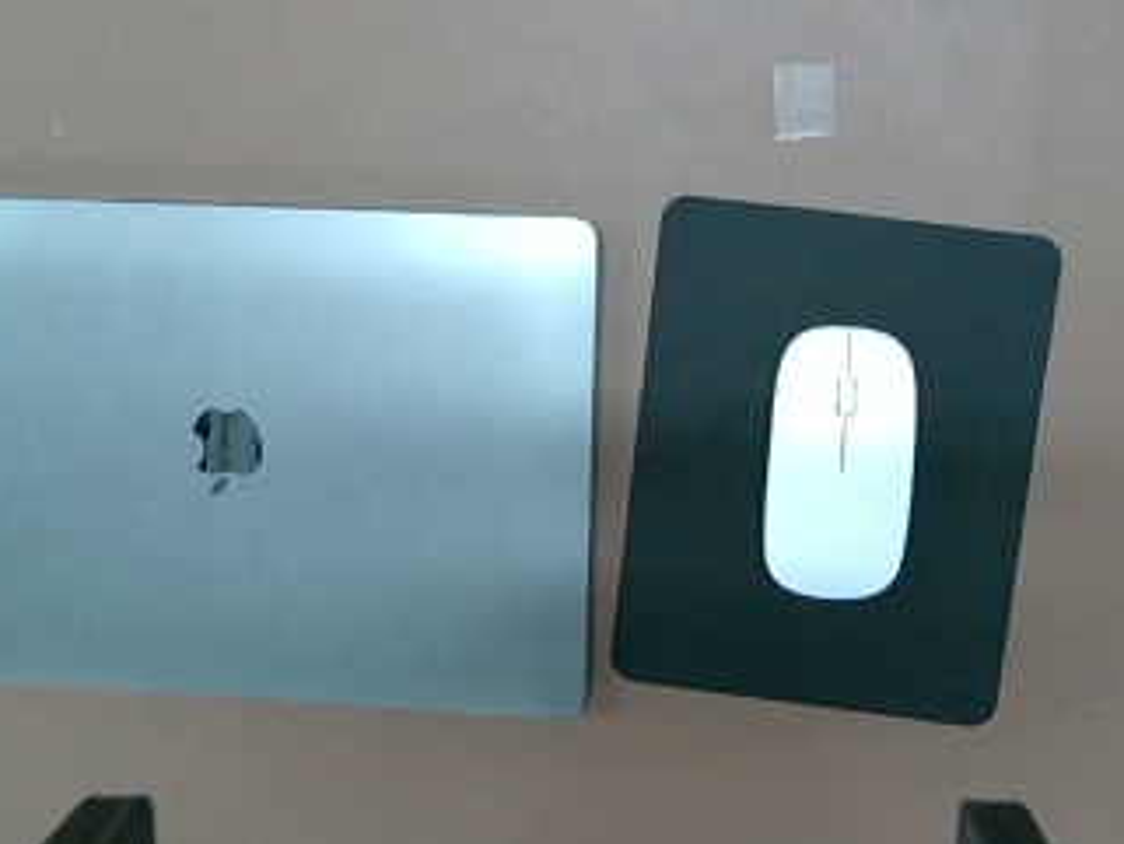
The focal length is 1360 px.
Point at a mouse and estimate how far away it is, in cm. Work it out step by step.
Position in the image: (838, 436)
Endpoints: (830, 601), (848, 328)
Apparent size = sqrt((848 - 830)^2 + (601 - 328)^2) = 274 px
Actual size ≈ 11.4 cm
Distance from the camera = focal length * actual size / apparent size = 1360 * 11.4 / 274 = 56.6 cm
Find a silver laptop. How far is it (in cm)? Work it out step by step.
Position in the image: (225, 446)
Endpoints: (232, 690), (248, 207)
Apparent size = sqrt((248 - 232)^2 + (690 - 207)^2) = 483 px
Actual size ≈ 20.7 cm
Distance from the camera = focal length * actual size / apparent size = 1360 * 20.7 / 483 = 58.3 cm
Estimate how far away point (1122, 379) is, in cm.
55.1
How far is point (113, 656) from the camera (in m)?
0.584
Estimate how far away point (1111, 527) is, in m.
0.557
